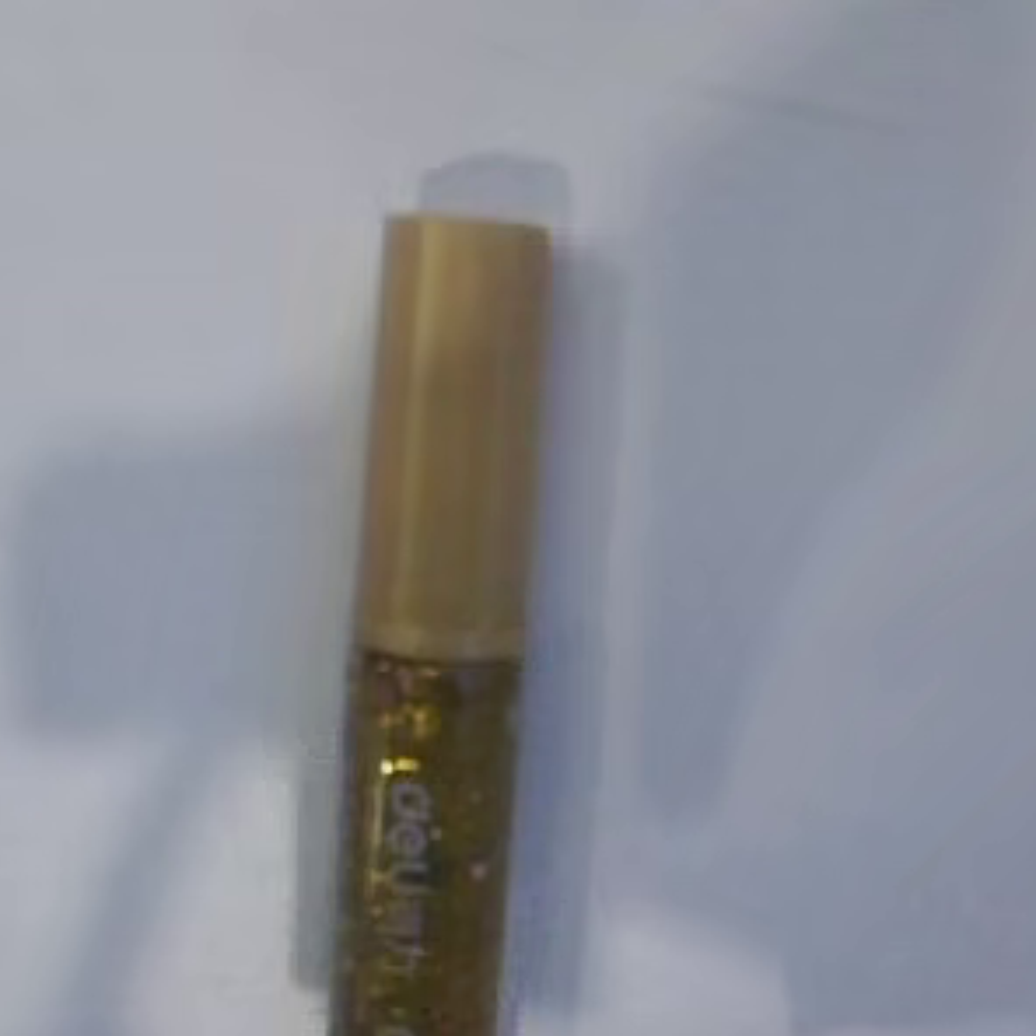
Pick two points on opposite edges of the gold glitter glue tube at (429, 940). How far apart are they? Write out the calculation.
True span ≈ 1.4 cm
Edge pixels: (335, 934), (506, 946)
Span in the image = √((506 − 335)² + (946 − 934)²) = 171 px
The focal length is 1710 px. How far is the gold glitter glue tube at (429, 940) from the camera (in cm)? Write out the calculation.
Depth = focal length × true span ÷ span in the image = 1710 × 1.4 ÷ 171 = 14.0 cm
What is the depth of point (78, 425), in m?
0.145
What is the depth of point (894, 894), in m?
0.146
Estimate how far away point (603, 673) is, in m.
0.145
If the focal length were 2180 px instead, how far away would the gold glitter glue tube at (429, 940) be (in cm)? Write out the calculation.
Depth = focal length × true span ÷ span in the image = 2180 × 1.4 ÷ 171 = 17.8 cm
